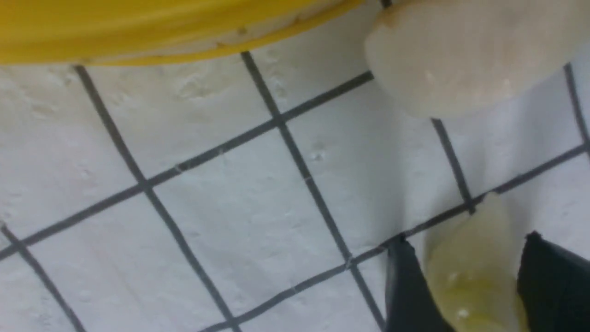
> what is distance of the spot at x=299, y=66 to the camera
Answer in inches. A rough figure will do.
about 5 inches
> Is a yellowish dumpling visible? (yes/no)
yes
